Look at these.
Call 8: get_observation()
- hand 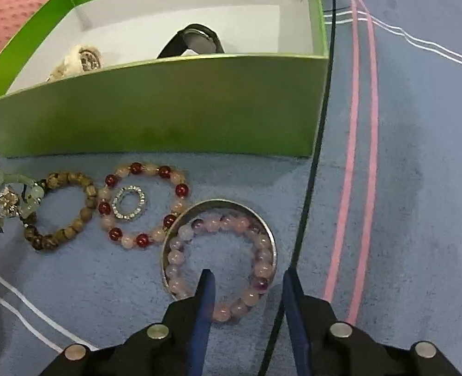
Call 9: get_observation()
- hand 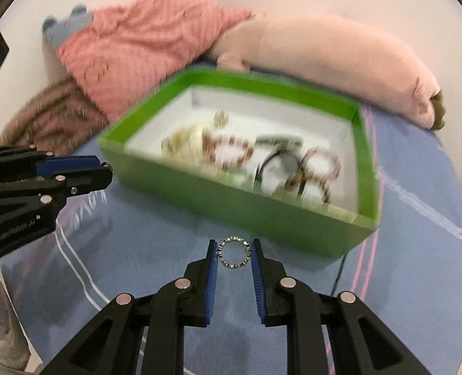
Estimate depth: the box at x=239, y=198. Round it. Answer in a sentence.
The distance between the lens and the box at x=239, y=198 is 0.15 m.

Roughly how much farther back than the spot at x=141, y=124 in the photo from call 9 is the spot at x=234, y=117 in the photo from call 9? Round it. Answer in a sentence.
Seen from the camera, the spot at x=234, y=117 in the photo from call 9 lies further off than the spot at x=141, y=124 in the photo from call 9 by about 0.08 m.

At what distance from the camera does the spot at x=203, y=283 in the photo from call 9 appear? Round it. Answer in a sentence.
Judging by eye, the spot at x=203, y=283 in the photo from call 9 is 0.08 m from the camera.

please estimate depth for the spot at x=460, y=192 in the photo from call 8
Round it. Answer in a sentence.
The estimated depth of the spot at x=460, y=192 in the photo from call 8 from the camera is 0.13 m.

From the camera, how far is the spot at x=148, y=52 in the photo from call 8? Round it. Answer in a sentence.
The spot at x=148, y=52 in the photo from call 8 lies at roughly 0.23 m from the camera.

